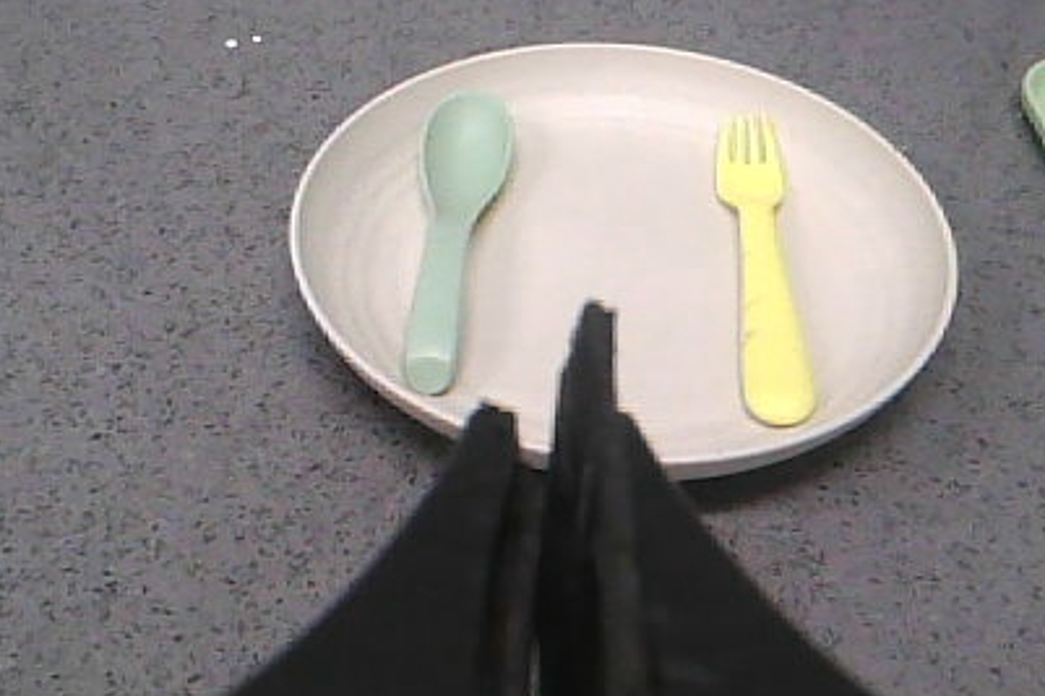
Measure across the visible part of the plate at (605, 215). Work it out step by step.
True span ≈ 22.1 cm
Opposite edges: (289, 233), (954, 282)
Apparent span = √((954 − 289)² + (282 − 233)²) = 667 px
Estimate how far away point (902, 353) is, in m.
0.404
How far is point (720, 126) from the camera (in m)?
0.520
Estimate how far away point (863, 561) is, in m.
0.369
